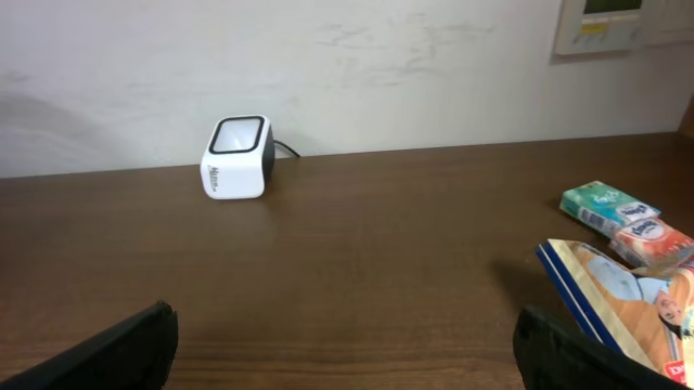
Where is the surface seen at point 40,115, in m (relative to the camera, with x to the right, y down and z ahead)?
(-0.534, -0.139, 0.614)

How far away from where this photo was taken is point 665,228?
33.1 centimetres

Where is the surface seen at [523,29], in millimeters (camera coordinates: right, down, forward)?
(273, -250, 531)

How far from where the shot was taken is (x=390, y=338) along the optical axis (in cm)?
28.6

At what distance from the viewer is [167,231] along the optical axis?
457mm

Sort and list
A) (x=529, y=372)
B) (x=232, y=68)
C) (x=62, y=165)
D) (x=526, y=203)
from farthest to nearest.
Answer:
(x=62, y=165), (x=232, y=68), (x=526, y=203), (x=529, y=372)

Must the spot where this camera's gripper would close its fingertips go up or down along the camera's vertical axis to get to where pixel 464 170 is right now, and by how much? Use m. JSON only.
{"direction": "up", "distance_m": 0.071}

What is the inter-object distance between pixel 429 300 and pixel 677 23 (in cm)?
57.9

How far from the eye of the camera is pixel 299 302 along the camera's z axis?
329mm

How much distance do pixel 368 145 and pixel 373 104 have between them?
0.244 feet

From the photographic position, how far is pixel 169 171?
62.3cm

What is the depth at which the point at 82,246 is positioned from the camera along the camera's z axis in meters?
0.44

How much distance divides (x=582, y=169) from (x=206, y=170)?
542 mm

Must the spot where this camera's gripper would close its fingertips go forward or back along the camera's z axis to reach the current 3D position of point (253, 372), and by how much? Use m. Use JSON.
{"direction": "forward", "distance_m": 0.176}

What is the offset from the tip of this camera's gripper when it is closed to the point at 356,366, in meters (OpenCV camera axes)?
(0.010, 0.097, 0.173)

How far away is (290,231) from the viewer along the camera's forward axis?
1.423 feet

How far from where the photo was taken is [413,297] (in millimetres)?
323

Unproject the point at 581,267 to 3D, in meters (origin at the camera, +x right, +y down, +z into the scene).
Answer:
(0.173, 0.053, 0.254)

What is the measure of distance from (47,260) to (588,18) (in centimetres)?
80.4

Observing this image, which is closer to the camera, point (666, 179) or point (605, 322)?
point (605, 322)

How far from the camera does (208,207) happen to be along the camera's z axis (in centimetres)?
50.3

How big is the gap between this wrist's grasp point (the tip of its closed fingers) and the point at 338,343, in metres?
0.21

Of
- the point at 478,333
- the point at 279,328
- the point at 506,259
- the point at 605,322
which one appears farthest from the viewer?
the point at 506,259

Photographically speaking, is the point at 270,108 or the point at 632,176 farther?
the point at 270,108

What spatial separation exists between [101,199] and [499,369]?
1.940ft

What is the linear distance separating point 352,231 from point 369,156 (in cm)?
22.0

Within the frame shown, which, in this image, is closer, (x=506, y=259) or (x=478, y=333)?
(x=478, y=333)
